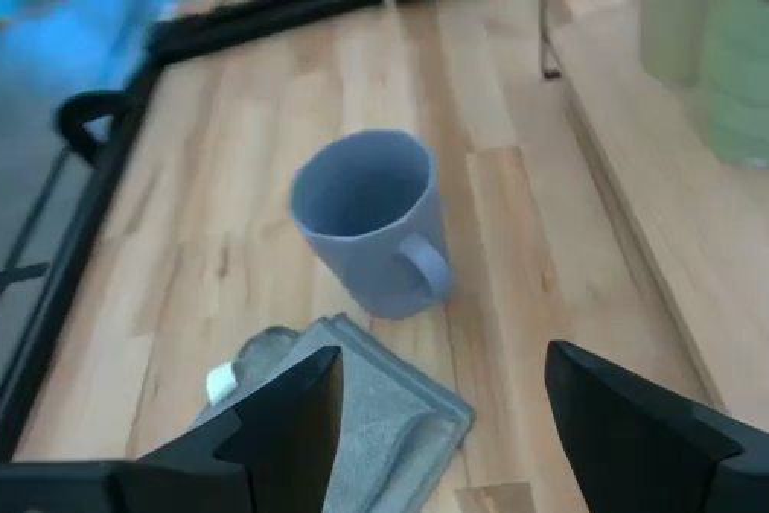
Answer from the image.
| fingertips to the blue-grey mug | 9.6 inches. |
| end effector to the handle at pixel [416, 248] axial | 6.2 inches. |
